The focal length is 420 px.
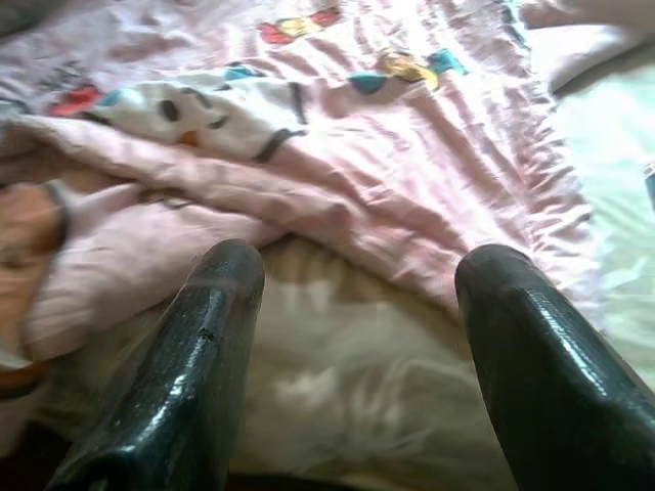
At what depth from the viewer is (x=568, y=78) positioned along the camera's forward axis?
0.470 meters

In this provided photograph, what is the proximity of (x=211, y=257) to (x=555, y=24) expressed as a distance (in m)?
0.606

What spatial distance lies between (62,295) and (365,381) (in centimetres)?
21.2

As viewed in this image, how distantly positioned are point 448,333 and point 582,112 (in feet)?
1.077

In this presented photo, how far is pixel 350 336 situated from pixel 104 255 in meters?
0.182

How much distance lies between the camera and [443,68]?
1.390 ft

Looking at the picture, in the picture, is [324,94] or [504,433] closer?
[504,433]

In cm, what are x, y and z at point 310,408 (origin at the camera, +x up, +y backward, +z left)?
(-11.6, -29.0, 1.1)

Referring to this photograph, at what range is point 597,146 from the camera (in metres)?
0.408

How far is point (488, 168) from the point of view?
34.7 cm

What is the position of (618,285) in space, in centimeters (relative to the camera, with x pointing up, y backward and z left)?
(-3.0, -30.2, -21.9)

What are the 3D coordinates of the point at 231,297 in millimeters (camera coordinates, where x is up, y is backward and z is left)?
(-9, -72, 17)

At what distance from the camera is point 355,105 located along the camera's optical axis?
0.392m

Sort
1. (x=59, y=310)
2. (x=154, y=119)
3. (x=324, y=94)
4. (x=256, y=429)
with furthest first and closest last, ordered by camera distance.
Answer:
(x=324, y=94) → (x=154, y=119) → (x=256, y=429) → (x=59, y=310)

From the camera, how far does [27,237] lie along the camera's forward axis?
0.288 m

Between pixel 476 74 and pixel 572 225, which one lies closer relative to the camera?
pixel 572 225

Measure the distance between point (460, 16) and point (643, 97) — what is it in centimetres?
23.0

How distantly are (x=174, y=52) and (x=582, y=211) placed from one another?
1.575 feet

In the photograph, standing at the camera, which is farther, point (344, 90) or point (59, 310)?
point (344, 90)

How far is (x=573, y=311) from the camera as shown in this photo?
0.067 m

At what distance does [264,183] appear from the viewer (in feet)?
1.039

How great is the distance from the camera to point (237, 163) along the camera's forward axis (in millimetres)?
330

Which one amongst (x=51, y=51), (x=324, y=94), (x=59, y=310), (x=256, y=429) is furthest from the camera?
(x=51, y=51)
